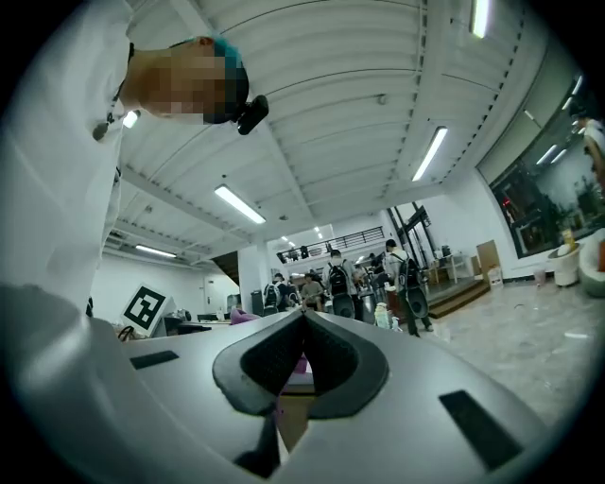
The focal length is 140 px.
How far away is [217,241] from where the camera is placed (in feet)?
12.514

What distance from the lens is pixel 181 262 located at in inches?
148.23

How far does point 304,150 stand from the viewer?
5.699 ft

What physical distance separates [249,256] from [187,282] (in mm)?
2449

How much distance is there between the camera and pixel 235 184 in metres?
2.052

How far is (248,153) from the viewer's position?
159.2 centimetres

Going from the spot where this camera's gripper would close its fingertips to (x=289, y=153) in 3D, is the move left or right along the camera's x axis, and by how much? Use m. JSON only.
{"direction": "left", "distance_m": 0.178}

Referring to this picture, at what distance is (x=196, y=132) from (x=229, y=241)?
3.216 metres

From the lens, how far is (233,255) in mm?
4291

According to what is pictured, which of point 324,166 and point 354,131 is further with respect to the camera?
point 324,166

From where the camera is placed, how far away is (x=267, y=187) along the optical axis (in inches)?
90.21

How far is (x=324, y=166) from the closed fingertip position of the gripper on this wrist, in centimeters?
236.3

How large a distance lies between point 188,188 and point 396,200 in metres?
4.375

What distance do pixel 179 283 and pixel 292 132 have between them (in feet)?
16.855

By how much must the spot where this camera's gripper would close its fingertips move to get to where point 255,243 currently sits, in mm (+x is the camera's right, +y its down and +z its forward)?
(-1302, -24, 3705)

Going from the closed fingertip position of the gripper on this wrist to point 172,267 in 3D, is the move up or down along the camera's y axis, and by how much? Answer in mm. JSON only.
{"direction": "down", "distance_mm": 736}

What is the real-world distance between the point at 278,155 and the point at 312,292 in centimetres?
343.3

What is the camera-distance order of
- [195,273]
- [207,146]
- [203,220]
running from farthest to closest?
1. [195,273]
2. [203,220]
3. [207,146]

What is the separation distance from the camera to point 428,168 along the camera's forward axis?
2317 millimetres

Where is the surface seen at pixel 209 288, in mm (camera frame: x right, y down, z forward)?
(-3232, 1596, 4284)

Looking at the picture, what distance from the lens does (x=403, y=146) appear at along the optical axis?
5.854ft

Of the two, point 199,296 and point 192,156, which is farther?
point 199,296

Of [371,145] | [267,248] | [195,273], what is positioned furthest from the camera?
[195,273]

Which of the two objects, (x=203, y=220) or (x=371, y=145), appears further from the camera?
(x=203, y=220)

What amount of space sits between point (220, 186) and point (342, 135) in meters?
1.725

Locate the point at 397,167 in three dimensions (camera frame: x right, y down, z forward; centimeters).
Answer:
(176.4, -140.2, 222.9)

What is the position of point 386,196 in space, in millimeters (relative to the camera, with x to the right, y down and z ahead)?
(2044, -1145, 3168)
